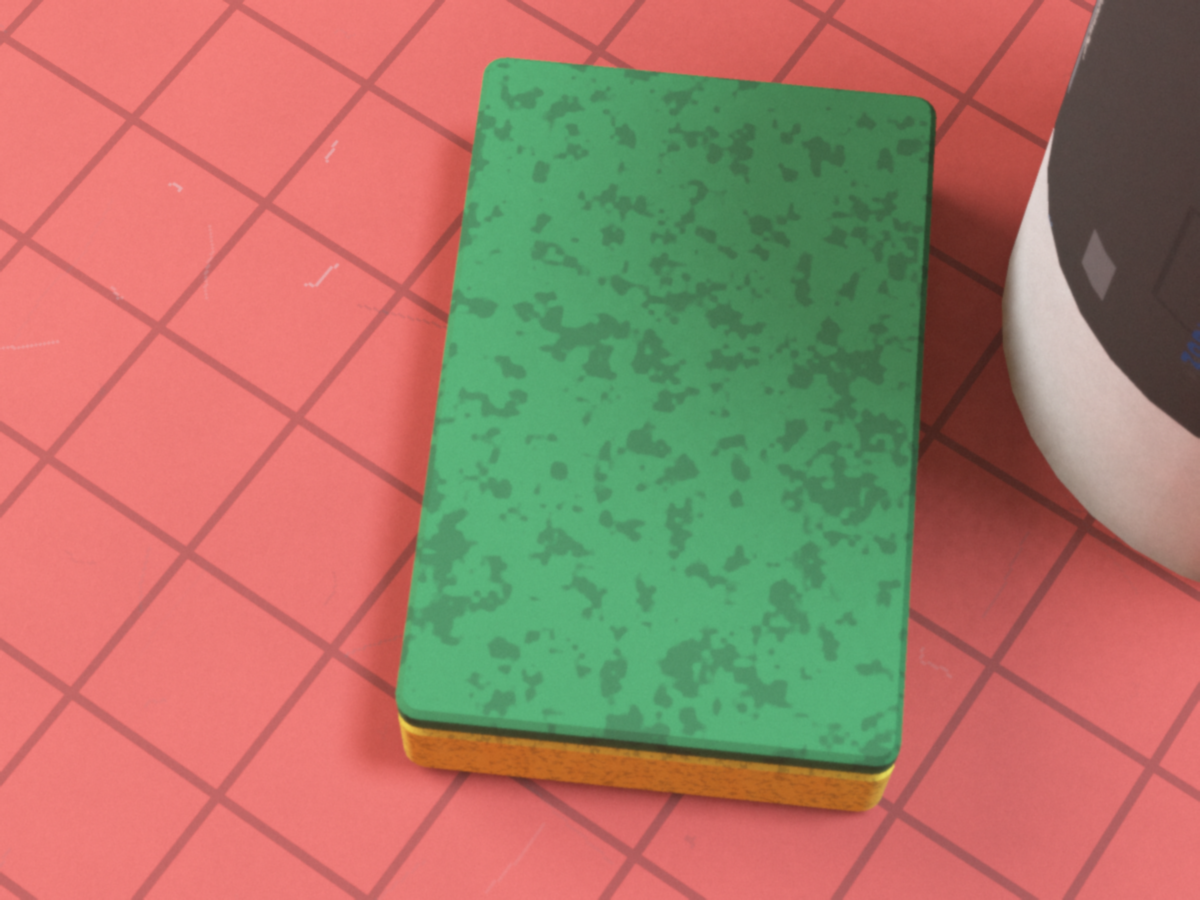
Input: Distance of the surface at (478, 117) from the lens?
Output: About 38.0 centimeters
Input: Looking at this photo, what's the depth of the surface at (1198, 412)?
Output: About 33.8 centimeters
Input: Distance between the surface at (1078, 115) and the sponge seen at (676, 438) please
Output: About 7.0 centimeters
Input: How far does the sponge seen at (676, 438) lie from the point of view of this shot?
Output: About 35.9 centimeters
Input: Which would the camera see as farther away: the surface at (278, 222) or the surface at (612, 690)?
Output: The surface at (278, 222)
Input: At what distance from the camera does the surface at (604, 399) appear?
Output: About 36.1 centimeters
